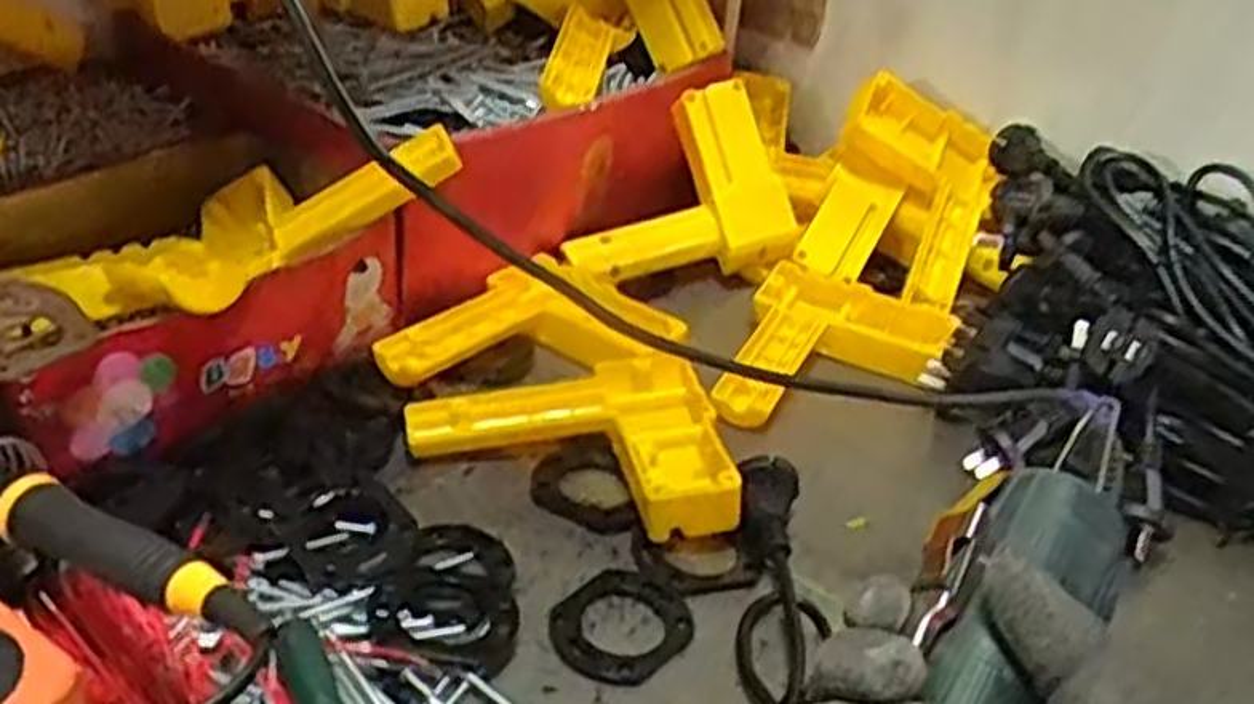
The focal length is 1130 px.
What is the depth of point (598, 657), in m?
0.457
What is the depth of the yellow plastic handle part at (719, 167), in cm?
70.2
